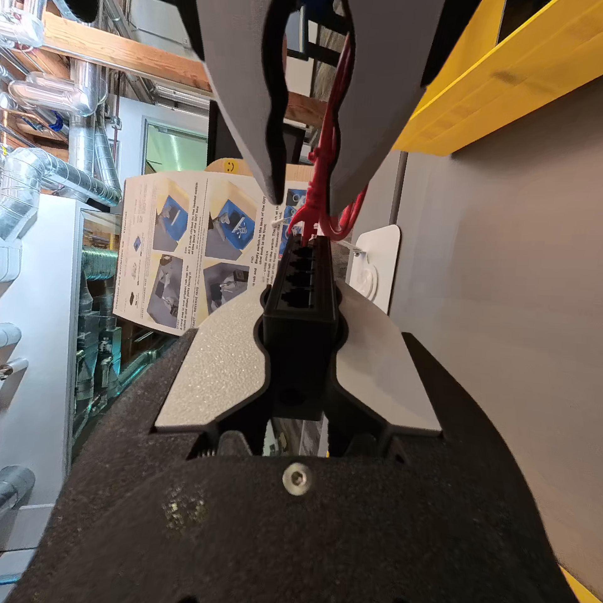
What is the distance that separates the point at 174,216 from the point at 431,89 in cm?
43.9

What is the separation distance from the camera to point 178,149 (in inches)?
156.19

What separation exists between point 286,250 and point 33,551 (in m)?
4.010

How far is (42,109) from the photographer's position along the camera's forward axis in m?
2.497

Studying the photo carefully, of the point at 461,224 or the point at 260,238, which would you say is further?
the point at 260,238

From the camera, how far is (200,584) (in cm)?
3.8

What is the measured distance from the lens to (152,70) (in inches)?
90.00

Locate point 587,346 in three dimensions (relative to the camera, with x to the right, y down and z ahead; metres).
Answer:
(0.221, 0.035, 0.195)

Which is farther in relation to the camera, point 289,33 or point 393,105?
point 289,33

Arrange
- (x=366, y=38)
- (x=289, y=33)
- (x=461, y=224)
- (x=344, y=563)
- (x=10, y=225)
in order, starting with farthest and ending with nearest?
(x=10, y=225), (x=289, y=33), (x=461, y=224), (x=366, y=38), (x=344, y=563)

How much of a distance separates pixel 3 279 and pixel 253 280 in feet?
9.557

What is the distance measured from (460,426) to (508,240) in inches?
11.03

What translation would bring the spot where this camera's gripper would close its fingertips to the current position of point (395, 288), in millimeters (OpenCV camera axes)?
(162, -14, 290)

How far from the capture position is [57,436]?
2.410 m

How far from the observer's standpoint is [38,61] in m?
2.323

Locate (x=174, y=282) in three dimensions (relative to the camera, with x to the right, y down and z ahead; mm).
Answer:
(-224, -34, 447)

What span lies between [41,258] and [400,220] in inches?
120.21

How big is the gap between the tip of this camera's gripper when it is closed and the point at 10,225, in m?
3.024

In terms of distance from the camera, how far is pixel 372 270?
19.69 inches

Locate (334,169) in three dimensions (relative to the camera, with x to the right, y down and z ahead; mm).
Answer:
(13, -51, 98)

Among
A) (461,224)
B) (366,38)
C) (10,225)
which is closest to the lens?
(366,38)

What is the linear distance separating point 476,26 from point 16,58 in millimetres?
3924

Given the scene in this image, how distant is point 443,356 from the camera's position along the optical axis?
12.68 inches

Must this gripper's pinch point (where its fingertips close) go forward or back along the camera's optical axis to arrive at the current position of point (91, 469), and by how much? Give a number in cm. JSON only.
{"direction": "back", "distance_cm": 9.0}

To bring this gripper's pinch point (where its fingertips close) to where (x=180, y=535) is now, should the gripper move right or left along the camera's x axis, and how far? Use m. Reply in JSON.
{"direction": "left", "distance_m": 0.019}

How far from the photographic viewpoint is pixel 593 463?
0.606ft
